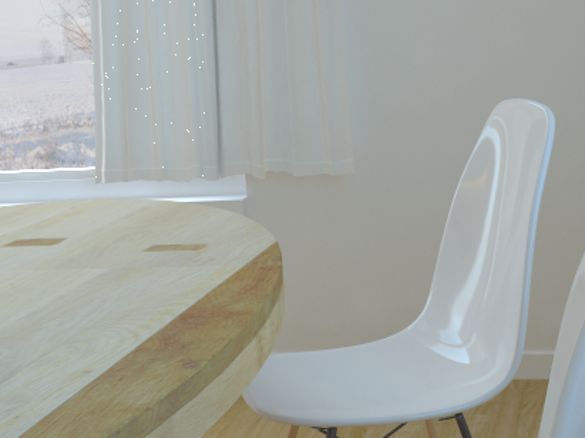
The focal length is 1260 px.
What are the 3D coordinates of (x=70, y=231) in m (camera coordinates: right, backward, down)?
(-0.37, -2.12, 0.02)

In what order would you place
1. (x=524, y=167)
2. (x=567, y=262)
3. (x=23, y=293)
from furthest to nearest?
(x=567, y=262), (x=524, y=167), (x=23, y=293)

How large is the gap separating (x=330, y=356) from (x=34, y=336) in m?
0.89

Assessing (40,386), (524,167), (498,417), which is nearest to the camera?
(40,386)

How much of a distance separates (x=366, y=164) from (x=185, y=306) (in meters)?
2.15

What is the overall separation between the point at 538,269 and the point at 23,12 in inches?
68.5

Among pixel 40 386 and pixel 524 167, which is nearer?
pixel 40 386

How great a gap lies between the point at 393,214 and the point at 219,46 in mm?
689

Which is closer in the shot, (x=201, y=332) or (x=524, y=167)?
(x=201, y=332)

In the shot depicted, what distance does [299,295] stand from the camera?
3.72 m

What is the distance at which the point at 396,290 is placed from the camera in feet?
12.0

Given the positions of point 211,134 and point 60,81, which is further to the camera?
point 60,81

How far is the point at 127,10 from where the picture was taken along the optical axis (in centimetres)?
358

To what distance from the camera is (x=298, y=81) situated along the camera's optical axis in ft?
11.6

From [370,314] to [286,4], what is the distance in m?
0.93

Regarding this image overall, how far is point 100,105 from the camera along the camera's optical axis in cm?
371

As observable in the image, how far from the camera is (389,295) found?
12.0ft

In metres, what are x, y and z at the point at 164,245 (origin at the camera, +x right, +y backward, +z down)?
(-0.19, -1.92, 0.04)

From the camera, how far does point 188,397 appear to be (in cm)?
120

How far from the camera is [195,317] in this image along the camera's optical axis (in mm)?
1436

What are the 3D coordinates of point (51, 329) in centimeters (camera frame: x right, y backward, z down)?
(-27, -143, 12)

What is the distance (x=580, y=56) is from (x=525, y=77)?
0.52 feet

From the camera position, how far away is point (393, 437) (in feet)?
10.5
